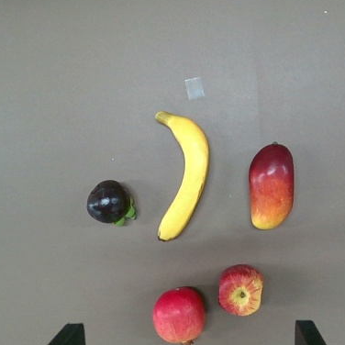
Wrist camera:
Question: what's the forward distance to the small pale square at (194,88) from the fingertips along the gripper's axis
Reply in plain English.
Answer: 377 millimetres more.

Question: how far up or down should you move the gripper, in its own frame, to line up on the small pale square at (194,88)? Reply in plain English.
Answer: Moving 188 millimetres up aligns it.

